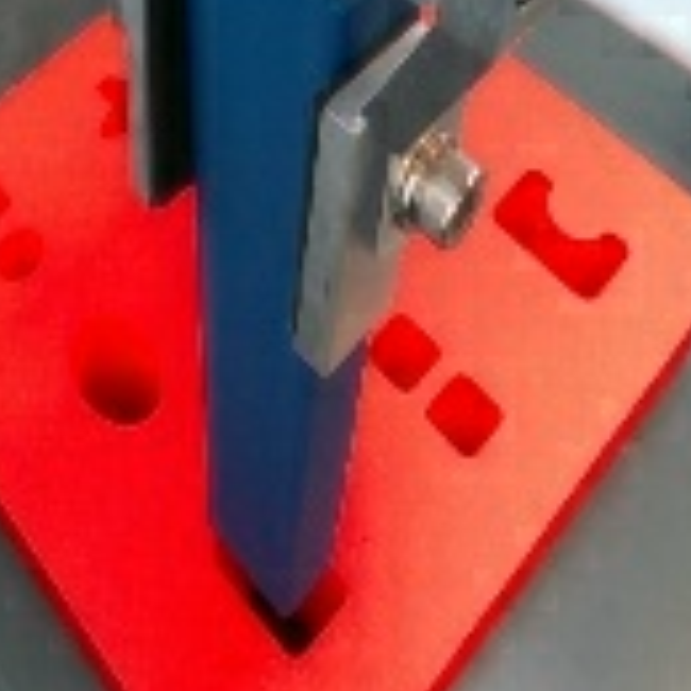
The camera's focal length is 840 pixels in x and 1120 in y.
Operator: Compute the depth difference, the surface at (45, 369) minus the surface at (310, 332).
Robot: Compared with the surface at (310, 332), the surface at (45, 369) is farther from the lens by 0.124 metres.
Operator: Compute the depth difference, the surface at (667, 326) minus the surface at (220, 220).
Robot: Compared with the surface at (220, 220), the surface at (667, 326) is farther from the lens by 0.130 metres.
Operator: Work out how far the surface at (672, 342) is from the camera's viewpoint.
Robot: The image puts the surface at (672, 342) at a depth of 0.288 metres.
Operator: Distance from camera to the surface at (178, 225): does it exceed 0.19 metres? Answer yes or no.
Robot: yes
